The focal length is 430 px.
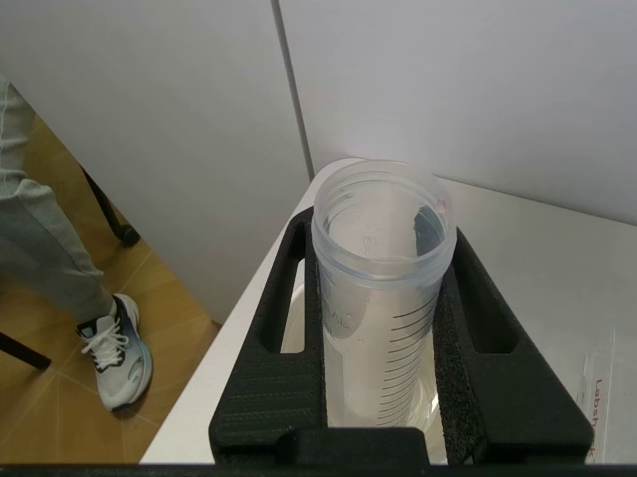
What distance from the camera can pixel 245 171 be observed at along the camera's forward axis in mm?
453

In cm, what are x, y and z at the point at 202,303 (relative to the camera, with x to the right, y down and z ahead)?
(-28.8, 16.1, 107.6)

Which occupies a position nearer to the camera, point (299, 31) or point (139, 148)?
point (299, 31)

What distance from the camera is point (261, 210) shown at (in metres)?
0.51

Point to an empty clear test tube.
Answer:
(382,264)

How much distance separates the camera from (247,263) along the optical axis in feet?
2.26

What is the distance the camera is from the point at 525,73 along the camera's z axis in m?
0.23

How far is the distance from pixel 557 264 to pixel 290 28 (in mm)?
228

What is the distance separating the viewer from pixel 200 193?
0.56 meters

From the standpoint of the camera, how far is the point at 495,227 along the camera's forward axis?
11.48 inches

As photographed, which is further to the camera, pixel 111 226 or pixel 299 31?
pixel 111 226

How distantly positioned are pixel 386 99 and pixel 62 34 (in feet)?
1.10

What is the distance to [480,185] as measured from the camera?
309 millimetres

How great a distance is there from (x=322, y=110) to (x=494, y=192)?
0.14m

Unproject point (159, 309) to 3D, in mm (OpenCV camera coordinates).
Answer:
(-433, 193, 1186)

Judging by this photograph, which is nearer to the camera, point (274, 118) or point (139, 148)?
point (274, 118)

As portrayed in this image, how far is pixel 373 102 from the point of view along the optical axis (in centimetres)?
29.4

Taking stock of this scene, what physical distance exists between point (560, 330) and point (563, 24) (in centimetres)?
16.3
